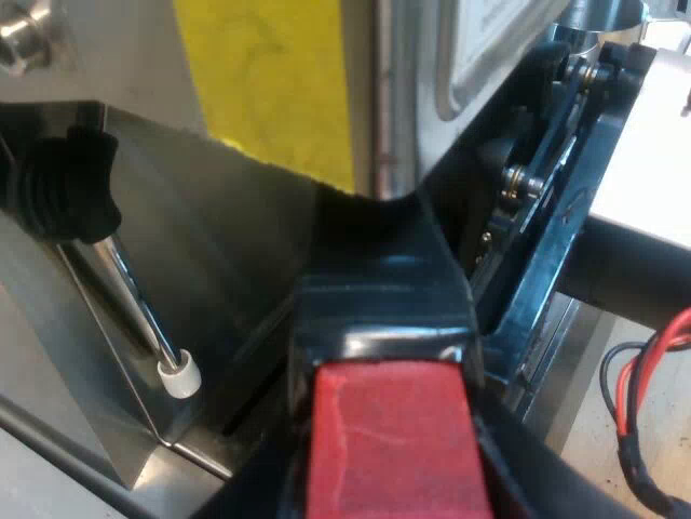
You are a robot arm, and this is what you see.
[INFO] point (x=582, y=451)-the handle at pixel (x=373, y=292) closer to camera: The handle at pixel (x=373, y=292).
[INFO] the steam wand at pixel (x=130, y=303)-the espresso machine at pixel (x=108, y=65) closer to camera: The espresso machine.
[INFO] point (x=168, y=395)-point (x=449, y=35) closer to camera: Point (x=449, y=35).
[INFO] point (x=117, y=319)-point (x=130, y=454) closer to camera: Point (x=117, y=319).
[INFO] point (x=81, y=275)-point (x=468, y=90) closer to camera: Point (x=468, y=90).
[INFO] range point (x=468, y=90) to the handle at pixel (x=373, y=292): 3.1 cm.
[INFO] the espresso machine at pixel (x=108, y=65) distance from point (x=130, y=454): 18.6 cm.
